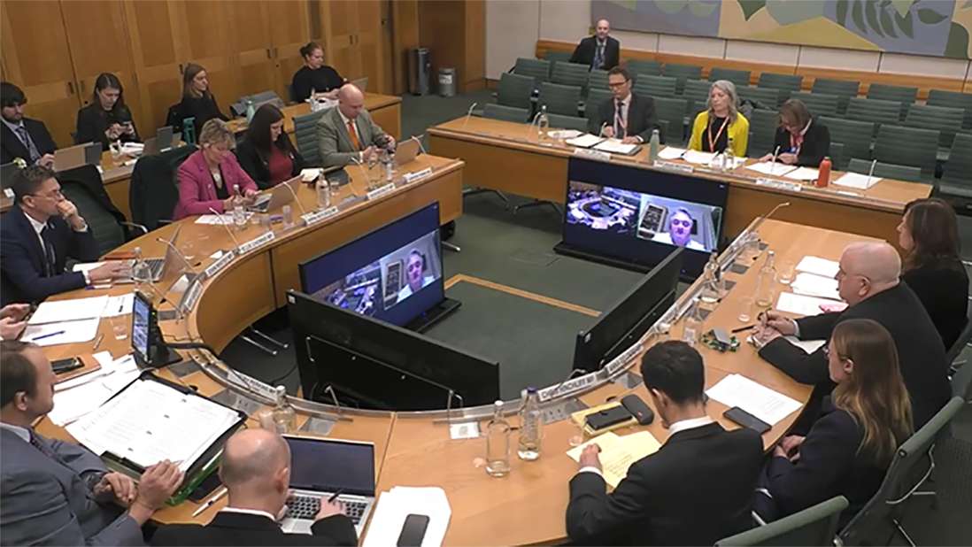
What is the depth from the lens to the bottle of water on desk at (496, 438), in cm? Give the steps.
Opposite edges: (498, 400), (497, 477)
Actual size parallel to the image plane ≈ 27.6 cm
Apparent size = √((498 - 497)² + (477 - 400)²) = 77 px
Focal length ≈ 750 px
Distance from the camera = focal length × actual size / apparent size = 750 × 27.6 / 77 = 268.8 cm
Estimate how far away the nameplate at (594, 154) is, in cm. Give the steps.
Opposite edges: (573, 151), (610, 158)
Actual size parallel to the image plane ≈ 31.1 cm
Apparent size = √((610 - 573)² + (158 - 151)²) = 38 px
Distance from the camera = focal length × actual size / apparent size = 750 × 31.1 / 38 = 613.8 cm
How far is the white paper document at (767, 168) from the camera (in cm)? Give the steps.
Opposite edges: (745, 167), (796, 167)
Actual size parallel to the image plane ≈ 39.4 cm
Apparent size = 796 - 745 = 51 px
Distance from the camera = focal length × actual size / apparent size = 750 × 39.4 / 51 = 579.4 cm
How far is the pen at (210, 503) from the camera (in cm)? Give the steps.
Opposite edges: (191, 517), (227, 488)
Actual size parallel to the image plane ≈ 15.0 cm
Apparent size = √((227 - 191)² + (517 - 488)²) = 46 px
Distance from the camera = focal length × actual size / apparent size = 750 × 15.0 / 46 = 244.6 cm
